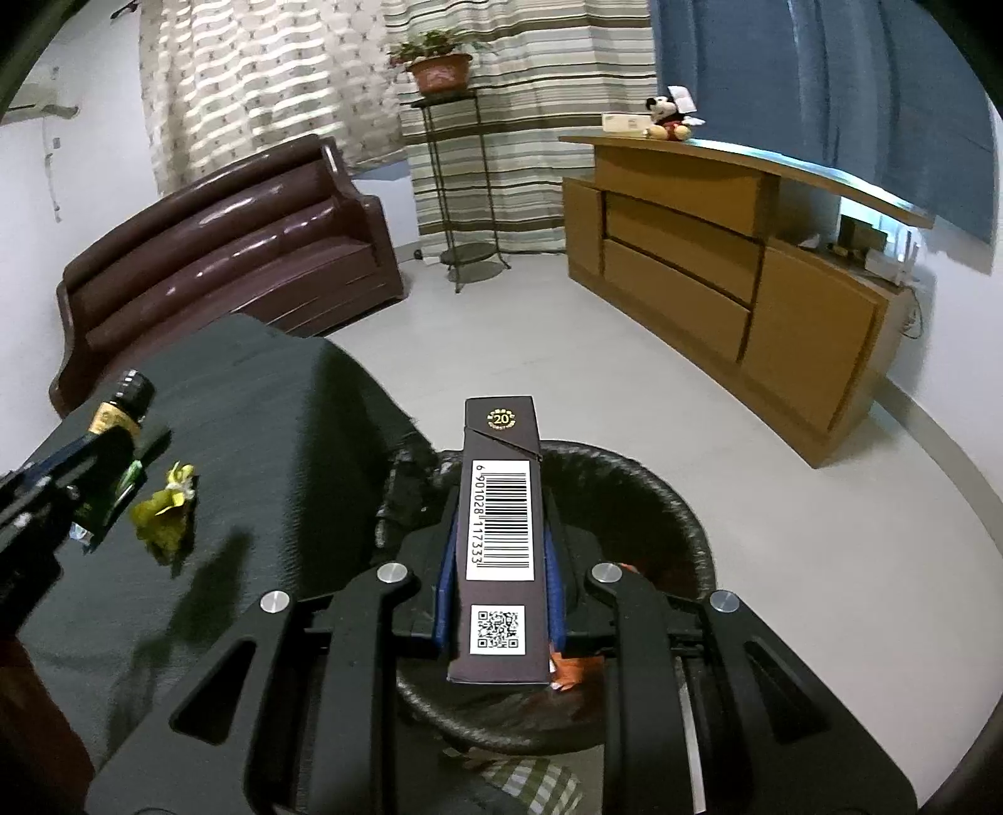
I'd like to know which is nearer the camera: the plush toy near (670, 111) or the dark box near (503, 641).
the dark box
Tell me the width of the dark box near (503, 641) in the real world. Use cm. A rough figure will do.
2cm
